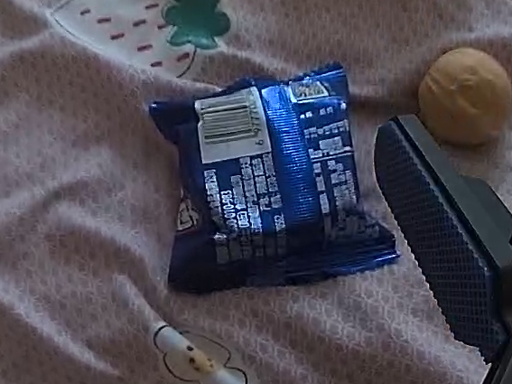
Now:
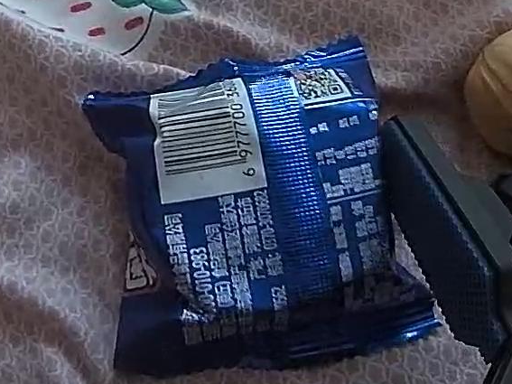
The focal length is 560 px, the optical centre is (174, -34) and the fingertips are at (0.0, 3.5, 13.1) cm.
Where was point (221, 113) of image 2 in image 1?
[241, 106]
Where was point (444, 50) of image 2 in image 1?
[403, 69]
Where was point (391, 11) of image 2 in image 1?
[366, 45]
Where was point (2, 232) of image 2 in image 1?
[89, 198]
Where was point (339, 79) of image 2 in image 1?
[322, 86]
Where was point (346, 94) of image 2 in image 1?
[325, 94]
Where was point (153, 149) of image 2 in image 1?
[196, 129]
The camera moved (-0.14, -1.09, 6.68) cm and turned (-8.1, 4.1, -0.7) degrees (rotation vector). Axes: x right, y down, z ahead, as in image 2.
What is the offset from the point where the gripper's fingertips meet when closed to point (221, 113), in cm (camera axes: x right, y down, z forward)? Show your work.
In image 1: (241, 106)
Lens distortion: small
With the camera's turn undone = (241, 106) rotated by (8.1, -4.1, 0.7) degrees = (198, 24)
Parallax in y = 24 − 113 = -89 px
Pixels from centre = 24 − (-34) = 58 px
Depth = (focal length × move down − pixels from centre × move ahead) / parallax = (560 × (-1.09) − 58 × 6.68) / (-89) = (-610.4 − 387.44) / (-89) = -997.84 / (-89) = 11.2 cm
Right of the camera = (x − centre x) × depth / focal length = (221 − 174) × 11.2 / 560 = 0.9 cm
Down from the camera = (y − centre y) × depth / focal length = (113 − (-34)) × 11.2 / 560 = 2.9 cm
Offset = (right, down, depth) − fingertips = (0.9, 2.9, 11.2) − (0.0, 3.5, 13.1) = (0.9, -0.6, -1.9) cm
Between the fingers? yes
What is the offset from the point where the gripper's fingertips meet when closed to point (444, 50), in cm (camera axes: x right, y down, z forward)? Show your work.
In image 1: (403, 69)
Lens distortion: large, but it has little effect on this depth
With the camera's turn undone = (403, 69) rotated by (8.1, -4.1, 0.7) degrees = (354, -10)
Parallax in x = 354 − 444 = -90 px
Pixels from centre = 354 − 174 = 180 px
Depth = (focal length × move right − pixels from centre × move ahead) / parallax = (560 × (-0.14) − 180 × 6.68) / (-90) = (-78.4 − 1202.4) / (-90) = -1280.8 / (-90) = 14.2 cm
Right of the camera ≈ 7.5 cm
Down from the camera ≈ 2.3 cm
Offset = (right, down, depth) − fingertips = (7.5, 2.3, 14.2) − (0.0, 3.5, 13.1) = (7.5, -1.2, 1.1) cm
Between the fingers? no
